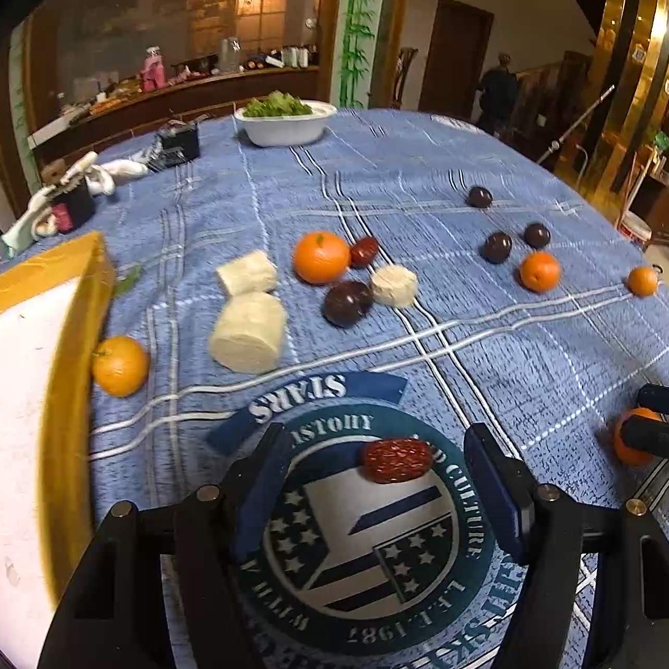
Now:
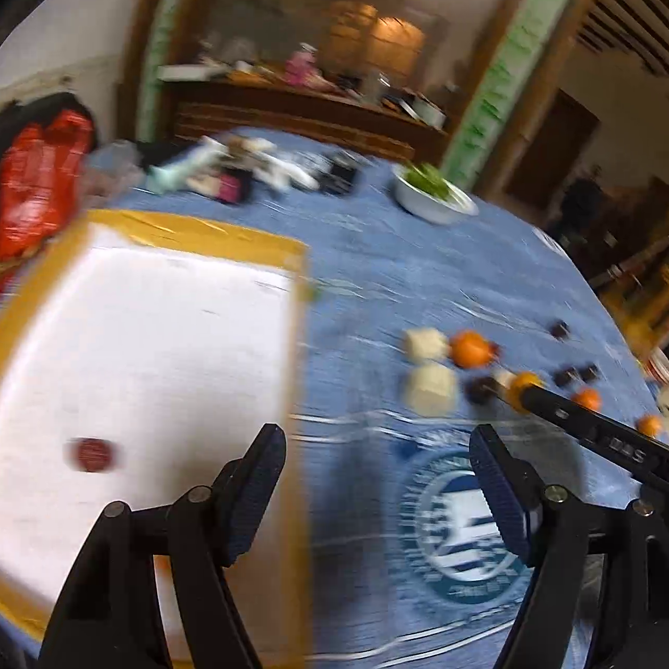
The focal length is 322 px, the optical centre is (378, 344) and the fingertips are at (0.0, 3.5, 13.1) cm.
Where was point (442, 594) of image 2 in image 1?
[329, 645]
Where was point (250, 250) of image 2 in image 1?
[63, 269]
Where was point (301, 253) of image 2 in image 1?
[100, 244]
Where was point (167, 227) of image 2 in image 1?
[4, 288]
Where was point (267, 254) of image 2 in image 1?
[74, 264]
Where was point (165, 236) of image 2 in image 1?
[3, 298]
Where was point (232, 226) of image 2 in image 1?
[47, 254]
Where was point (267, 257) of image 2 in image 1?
[74, 268]
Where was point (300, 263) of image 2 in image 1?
[99, 257]
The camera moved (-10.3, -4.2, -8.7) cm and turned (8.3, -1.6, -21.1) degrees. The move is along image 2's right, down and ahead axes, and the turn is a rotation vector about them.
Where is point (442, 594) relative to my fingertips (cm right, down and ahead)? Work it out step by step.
Match in image 1: (329, 645)
Lens distortion: too large to triangulate
Estimated depth ~ 15.2 cm
Right of the camera ~ 4.0 cm
Down from the camera ~ 15.6 cm
From the fingertips = (right, down, depth) - fingertips = (4.0, 15.6, 15.2) - (0.0, 3.5, 13.1) = (4.0, 12.1, 2.1) cm
Between the fingers? no
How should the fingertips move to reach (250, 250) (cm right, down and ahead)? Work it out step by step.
Match in image 1: (63, 269)
Lens distortion: too large to triangulate
Estimated depth ~ 26.9 cm
Right of the camera ~ -11.6 cm
Down from the camera ~ -8.5 cm
From the fingertips = (right, down, depth) - fingertips = (-11.6, -8.5, 26.9) - (0.0, 3.5, 13.1) = (-11.6, -12.0, 13.8) cm
Between the fingers? no
